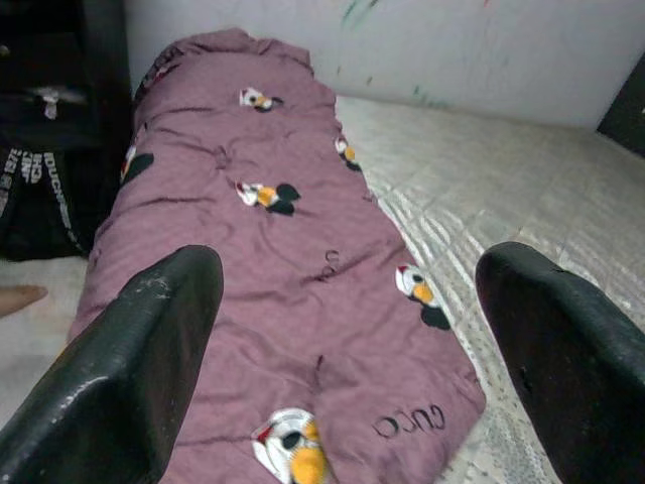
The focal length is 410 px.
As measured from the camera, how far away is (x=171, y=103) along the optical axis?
976 mm

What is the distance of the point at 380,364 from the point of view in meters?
0.475

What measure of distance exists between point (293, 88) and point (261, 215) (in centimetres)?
60.3

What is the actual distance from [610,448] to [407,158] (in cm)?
107.4

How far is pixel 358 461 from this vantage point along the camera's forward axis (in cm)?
36.9

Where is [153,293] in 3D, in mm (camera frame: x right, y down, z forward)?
(-30, 9, 71)

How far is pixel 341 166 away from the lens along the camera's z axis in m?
0.921

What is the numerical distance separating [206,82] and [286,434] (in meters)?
0.929

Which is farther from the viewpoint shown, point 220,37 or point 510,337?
point 220,37

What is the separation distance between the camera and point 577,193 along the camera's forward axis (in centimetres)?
114.3

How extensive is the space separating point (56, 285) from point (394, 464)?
98.4 cm

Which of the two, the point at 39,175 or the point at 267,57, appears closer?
the point at 39,175

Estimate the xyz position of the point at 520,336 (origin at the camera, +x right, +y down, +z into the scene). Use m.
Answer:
(0.040, 0.019, 0.082)

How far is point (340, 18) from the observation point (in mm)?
1283

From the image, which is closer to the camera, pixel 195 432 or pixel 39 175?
pixel 195 432

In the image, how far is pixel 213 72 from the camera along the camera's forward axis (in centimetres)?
109.7

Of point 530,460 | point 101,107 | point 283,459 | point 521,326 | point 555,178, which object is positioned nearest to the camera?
point 521,326

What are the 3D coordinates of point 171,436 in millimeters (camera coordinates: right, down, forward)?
(-28, 36, 75)

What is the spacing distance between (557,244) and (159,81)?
106.2cm

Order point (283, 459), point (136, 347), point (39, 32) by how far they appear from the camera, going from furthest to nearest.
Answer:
point (39, 32)
point (283, 459)
point (136, 347)

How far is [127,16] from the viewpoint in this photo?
1169 millimetres

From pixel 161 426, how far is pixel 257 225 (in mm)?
630

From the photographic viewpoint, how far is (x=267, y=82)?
115.6 cm
